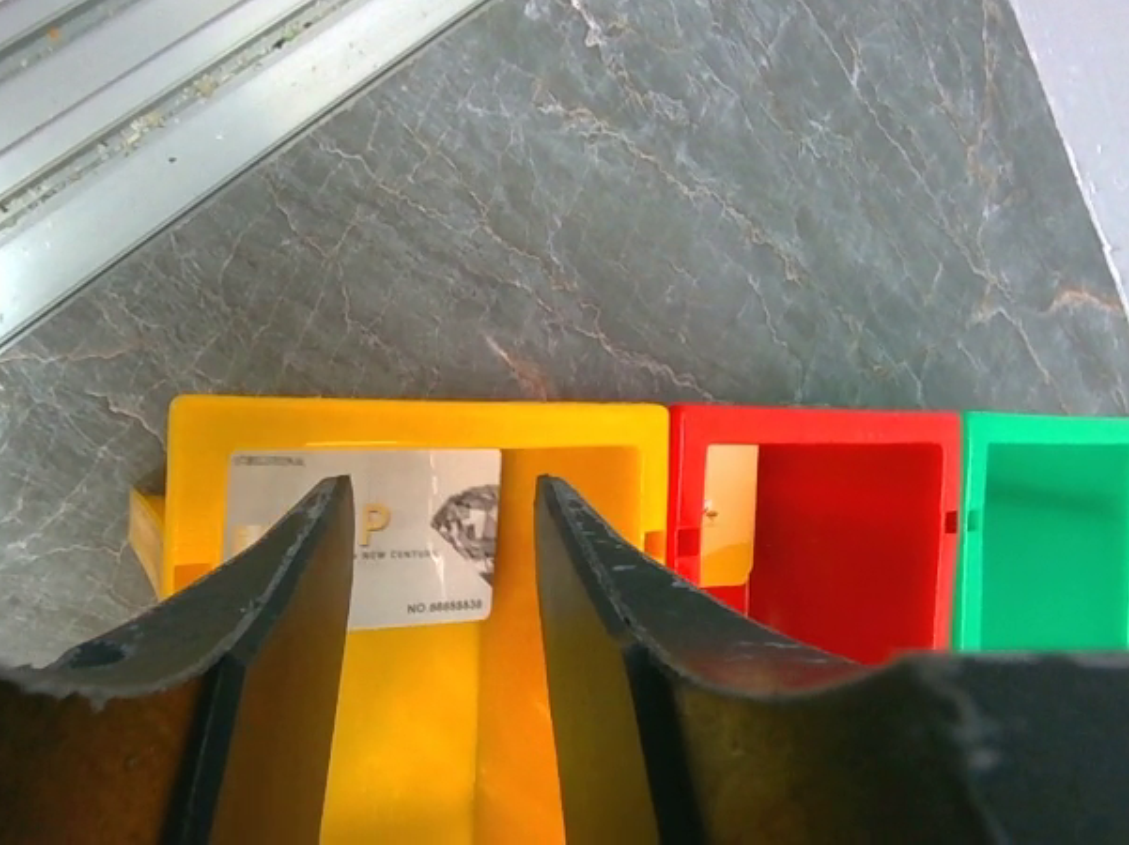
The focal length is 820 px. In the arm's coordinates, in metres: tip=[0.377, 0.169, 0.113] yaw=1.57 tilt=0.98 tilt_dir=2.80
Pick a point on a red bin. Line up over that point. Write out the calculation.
Red bin: at (814, 492)
Where the gripper would land: (292, 467)
Error right in the image ≈ 0.184 m
Error up in the image ≈ -0.014 m
Image right, in the arm's axes = (cos(yaw), sin(yaw)) = (cos(1.57), sin(1.57)) = (0.001, 1.000)
Image up, in the arm's axes = (-sin(yaw), cos(yaw)) = (-1.000, 0.001)
Move = error right * image right + error up * image up = 0.184 * (0.001, 1.000) + (-0.014) * (-1.000, 0.001) = (0.014, 0.184) m
Goal = tip + move = (0.377, 0.169) + (0.014, 0.184) = (0.391, 0.353) m
Distance to move = sqrt(0.014^2 + 0.184^2) = 0.185 m
Lined up to begin with (within 0.02 m)? 0.185 >= 0.02, so no
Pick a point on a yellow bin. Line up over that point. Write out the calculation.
Yellow bin: at (444, 765)
Where the gripper would land: (292, 467)
Error right in the image ≈ 0.048 m
Error up in the image ≈ -0.096 m
Image right, in the arm's axes = (cos(yaw), sin(yaw)) = (cos(1.57), sin(1.57)) = (0.001, 1.000)
Image up, in the arm's axes = (-sin(yaw), cos(yaw)) = (-1.000, 0.001)
Move = error right * image right + error up * image up = 0.048 * (0.001, 1.000) + (-0.096) * (-1.000, 0.001) = (0.096, 0.048) m
Goal = tip + move = (0.377, 0.169) + (0.096, 0.048) = (0.473, 0.217) m
Distance to move = sqrt(0.096^2 + 0.048^2) = 0.107 m
Lined up to begin with (within 0.02 m)? 0.107 >= 0.02, so no
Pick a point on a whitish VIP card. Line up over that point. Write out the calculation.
Whitish VIP card: at (421, 489)
Where the gripper would land: (292, 467)
Error right in the image ≈ 0.033 m
Error up in the image ≈ -0.007 m
Image right, in the arm's axes = (cos(yaw), sin(yaw)) = (cos(1.57), sin(1.57)) = (0.001, 1.000)
Image up, in the arm's axes = (-sin(yaw), cos(yaw)) = (-1.000, 0.001)
Move = error right * image right + error up * image up = 0.033 * (0.001, 1.000) + (-0.007) * (-1.000, 0.001) = (0.007, 0.033) m
Goal = tip + move = (0.377, 0.169) + (0.007, 0.033) = (0.384, 0.202) m
Distance to move = sqrt(0.007^2 + 0.033^2) = 0.034 m
Lined up to begin with (within 0.02 m)? 0.034 >= 0.02, so no
